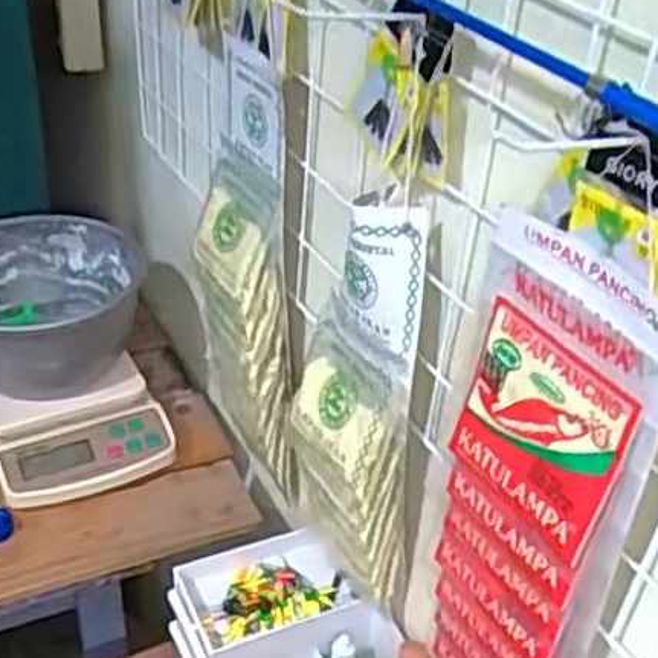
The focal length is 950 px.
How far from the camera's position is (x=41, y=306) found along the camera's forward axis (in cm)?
97.1

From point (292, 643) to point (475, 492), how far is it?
0.285 meters

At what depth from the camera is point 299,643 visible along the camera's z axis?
0.736 m

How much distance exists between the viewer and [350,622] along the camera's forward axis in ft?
2.436

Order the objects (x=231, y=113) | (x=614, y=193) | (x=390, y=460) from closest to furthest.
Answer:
(x=614, y=193) → (x=390, y=460) → (x=231, y=113)

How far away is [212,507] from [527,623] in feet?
1.247

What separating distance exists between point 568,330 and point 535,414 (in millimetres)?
50

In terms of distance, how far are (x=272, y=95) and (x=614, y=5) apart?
0.926 feet

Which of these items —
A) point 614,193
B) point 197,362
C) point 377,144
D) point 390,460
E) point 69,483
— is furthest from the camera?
point 197,362

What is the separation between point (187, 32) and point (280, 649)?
0.476 m

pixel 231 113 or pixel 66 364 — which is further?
pixel 66 364

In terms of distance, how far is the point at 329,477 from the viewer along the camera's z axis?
65.3 centimetres

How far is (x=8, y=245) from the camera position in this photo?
91.6cm

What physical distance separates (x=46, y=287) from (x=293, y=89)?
43.1 cm

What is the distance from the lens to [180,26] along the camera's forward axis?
2.388 ft

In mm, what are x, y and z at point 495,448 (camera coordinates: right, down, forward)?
(87, 62, 495)

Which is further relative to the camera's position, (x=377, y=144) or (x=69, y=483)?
(x=69, y=483)

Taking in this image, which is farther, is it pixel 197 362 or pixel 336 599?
pixel 197 362

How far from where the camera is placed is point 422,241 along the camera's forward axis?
0.547 meters

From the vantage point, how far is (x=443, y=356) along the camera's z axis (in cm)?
58.4

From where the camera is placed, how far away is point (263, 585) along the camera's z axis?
29.92 inches

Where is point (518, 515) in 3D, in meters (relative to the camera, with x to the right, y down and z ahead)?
(0.097, 0.096, 0.487)

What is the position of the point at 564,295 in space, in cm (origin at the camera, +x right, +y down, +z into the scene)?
(10.8, -1.5, 44.4)
